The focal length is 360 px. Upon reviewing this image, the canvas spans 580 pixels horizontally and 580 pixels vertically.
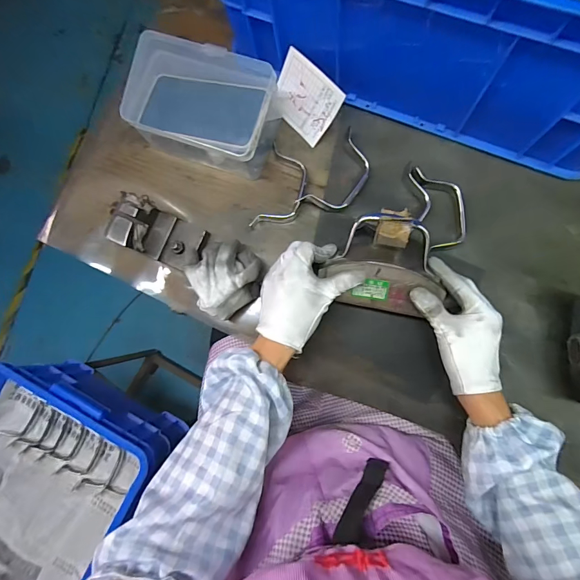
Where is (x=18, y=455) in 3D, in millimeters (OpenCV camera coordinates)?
(-507, 308, 680)

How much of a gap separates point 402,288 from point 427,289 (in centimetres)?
2.6

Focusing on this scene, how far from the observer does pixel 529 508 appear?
0.33 metres

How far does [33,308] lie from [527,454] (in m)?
1.55

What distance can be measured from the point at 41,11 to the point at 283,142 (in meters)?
1.80

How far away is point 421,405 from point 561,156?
13.32 inches

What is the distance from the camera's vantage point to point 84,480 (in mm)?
657

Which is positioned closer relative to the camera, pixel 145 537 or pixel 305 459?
pixel 145 537

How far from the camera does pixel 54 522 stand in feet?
2.14

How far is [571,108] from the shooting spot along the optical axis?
1.178 feet

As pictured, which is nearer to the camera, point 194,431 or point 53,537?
point 194,431

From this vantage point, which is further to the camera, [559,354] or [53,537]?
[53,537]

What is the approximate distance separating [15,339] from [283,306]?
141.0cm

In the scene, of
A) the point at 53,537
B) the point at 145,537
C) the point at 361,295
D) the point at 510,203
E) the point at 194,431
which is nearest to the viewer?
the point at 145,537

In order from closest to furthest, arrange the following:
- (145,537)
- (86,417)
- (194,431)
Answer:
(145,537)
(194,431)
(86,417)

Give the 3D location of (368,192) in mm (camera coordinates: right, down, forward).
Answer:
(104, -129, 481)

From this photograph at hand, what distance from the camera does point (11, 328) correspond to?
1369mm

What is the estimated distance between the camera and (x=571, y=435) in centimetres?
42.8

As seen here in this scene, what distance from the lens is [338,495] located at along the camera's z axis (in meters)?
0.38

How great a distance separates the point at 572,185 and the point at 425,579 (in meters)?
0.47

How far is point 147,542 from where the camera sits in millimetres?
302

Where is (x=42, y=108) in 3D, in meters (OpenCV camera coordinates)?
(-1.170, -0.859, 1.724)

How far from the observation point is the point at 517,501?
0.33 m
